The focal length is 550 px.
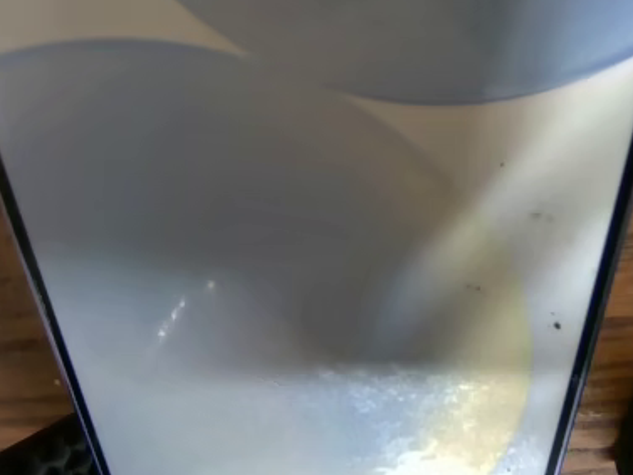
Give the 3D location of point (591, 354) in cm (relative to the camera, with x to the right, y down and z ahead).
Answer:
(4.3, 1.8, 8.2)

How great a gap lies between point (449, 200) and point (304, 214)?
0.055 ft

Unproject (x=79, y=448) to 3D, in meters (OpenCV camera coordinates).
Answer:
(-0.037, 0.034, 0.087)

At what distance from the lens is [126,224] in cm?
6.6

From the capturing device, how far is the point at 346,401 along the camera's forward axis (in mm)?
78

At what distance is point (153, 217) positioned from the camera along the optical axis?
0.065m

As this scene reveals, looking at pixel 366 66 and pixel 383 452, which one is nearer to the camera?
pixel 366 66

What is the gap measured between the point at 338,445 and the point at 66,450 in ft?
0.135

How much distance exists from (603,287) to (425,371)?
26mm

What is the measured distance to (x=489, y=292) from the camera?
6.8 centimetres

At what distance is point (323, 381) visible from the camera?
2.99 inches

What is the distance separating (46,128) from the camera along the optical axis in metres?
0.061

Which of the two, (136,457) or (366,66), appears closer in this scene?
(366,66)

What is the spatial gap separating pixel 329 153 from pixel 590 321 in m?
0.041

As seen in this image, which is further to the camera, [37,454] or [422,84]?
[37,454]

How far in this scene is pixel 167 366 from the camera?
7.6 centimetres

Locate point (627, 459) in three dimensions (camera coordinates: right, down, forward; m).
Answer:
(0.053, 0.038, 0.089)

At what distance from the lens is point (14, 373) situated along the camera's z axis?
0.091 m

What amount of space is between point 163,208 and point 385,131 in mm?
27

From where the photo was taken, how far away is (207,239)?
6.6 centimetres

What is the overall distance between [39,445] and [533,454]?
0.073m
